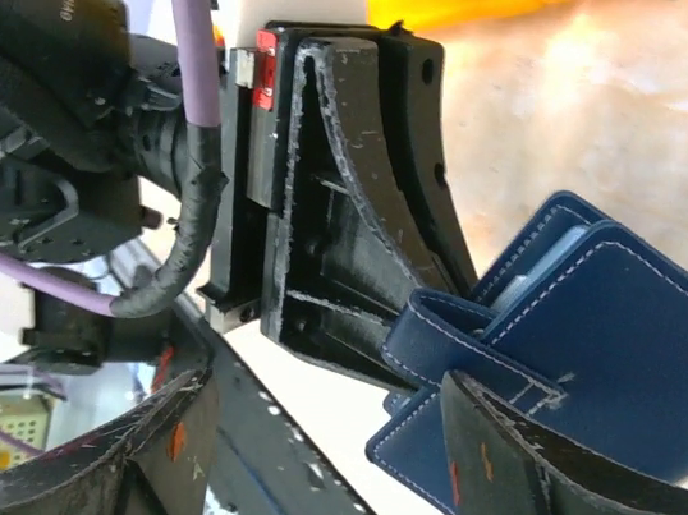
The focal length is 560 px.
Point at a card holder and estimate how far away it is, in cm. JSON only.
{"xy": [620, 353], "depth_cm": 13.4}
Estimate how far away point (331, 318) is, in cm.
18.7
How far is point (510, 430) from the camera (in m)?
0.100
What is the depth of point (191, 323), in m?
0.522
